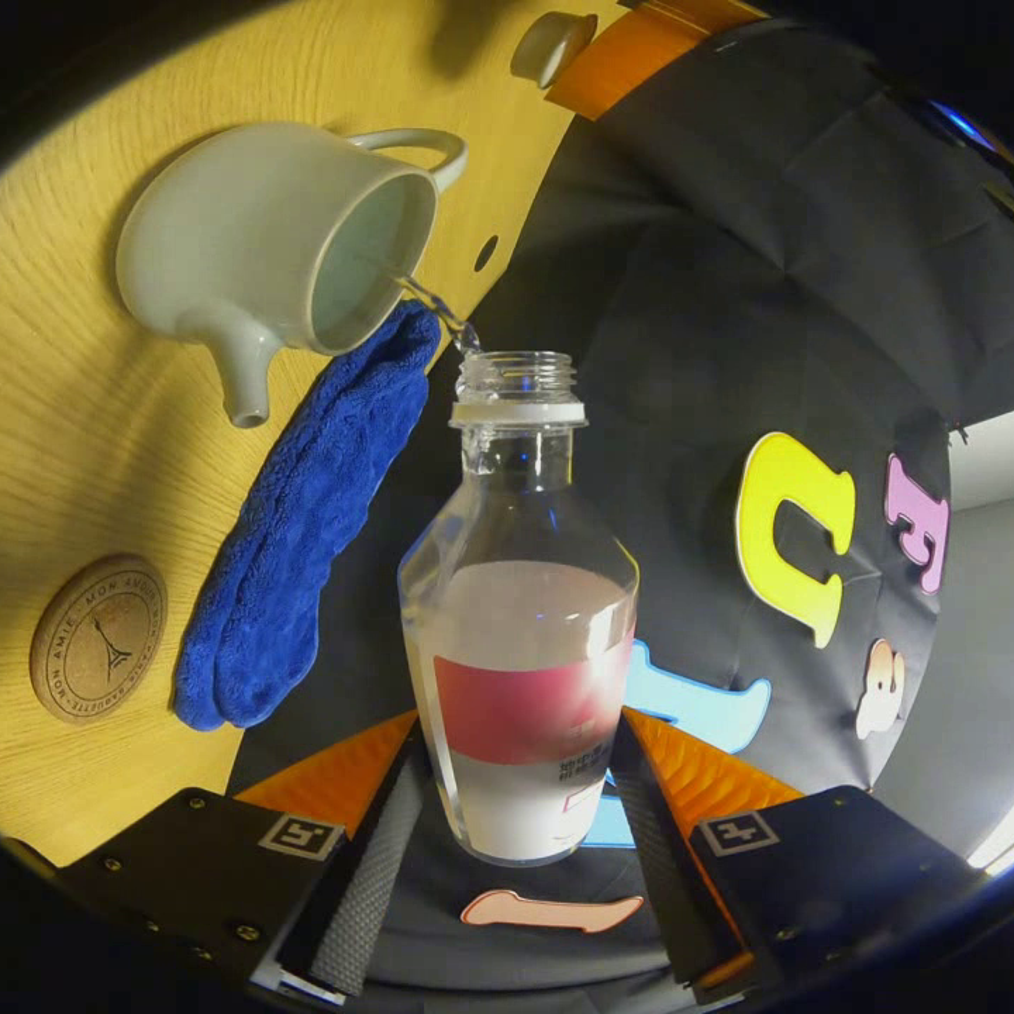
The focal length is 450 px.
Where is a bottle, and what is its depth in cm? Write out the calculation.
Pixel: (517, 575)
Endpoints: (402, 609), (634, 609)
Size in the image = 634 - 402 = 232 px
Physical size ≈ 5.0 cm
Depth = focal length * physical size / size in the image = 450 * 5.0 / 232 = 9.7 cm
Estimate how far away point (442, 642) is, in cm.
8.9
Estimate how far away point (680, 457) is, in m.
0.636
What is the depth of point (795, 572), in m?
0.649
